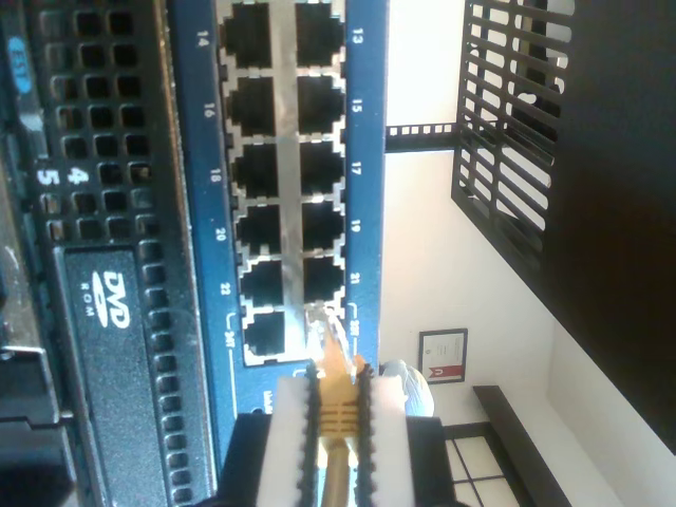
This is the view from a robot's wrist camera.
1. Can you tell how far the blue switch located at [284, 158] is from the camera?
Approx. 141 mm
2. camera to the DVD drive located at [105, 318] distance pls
Approx. 139 mm
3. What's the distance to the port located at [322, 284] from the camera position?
Approx. 157 mm
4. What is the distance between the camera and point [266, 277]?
Approx. 154 mm
